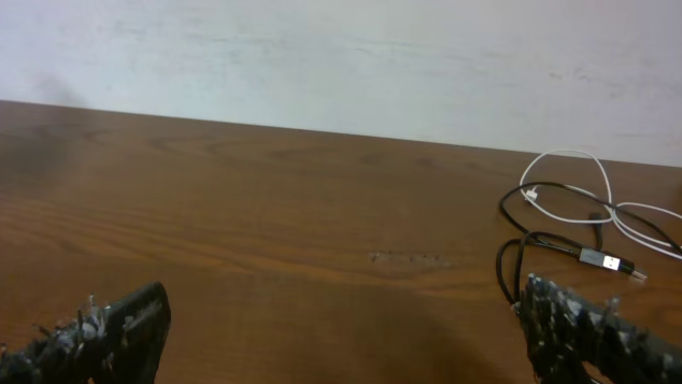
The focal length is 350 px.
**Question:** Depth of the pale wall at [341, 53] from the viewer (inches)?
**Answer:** ~21.6 in

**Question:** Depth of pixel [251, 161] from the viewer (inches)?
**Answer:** ~20.1 in

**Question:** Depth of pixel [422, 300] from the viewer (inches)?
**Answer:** ~12.4 in

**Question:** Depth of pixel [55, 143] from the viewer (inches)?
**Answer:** ~20.3 in

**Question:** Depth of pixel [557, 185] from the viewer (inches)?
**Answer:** ~20.1 in

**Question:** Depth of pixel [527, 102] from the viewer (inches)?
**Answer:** ~22.2 in

